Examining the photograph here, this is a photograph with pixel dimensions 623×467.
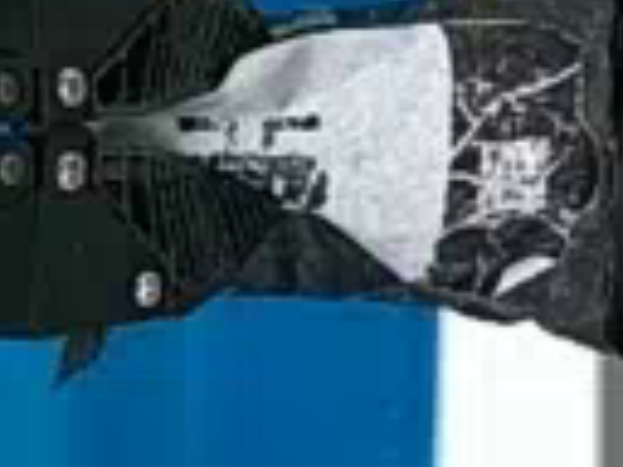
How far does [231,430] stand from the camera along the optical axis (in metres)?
0.320

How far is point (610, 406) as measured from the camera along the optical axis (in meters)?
1.728

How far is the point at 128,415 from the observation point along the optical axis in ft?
1.061

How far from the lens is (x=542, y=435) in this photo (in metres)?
0.442

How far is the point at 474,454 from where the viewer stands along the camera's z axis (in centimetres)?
41.6

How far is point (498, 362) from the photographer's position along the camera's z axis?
42.1 cm
